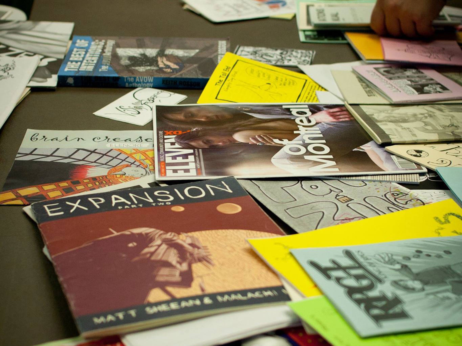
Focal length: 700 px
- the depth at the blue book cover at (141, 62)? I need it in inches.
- About 33.1 inches from the camera.
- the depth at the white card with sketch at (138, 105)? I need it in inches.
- About 30.3 inches from the camera.
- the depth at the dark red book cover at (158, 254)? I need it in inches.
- About 21.6 inches from the camera.
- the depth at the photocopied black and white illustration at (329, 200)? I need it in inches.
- About 24.6 inches from the camera.
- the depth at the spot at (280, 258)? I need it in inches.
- About 21.8 inches from the camera.
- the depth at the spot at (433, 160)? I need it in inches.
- About 26.7 inches from the camera.
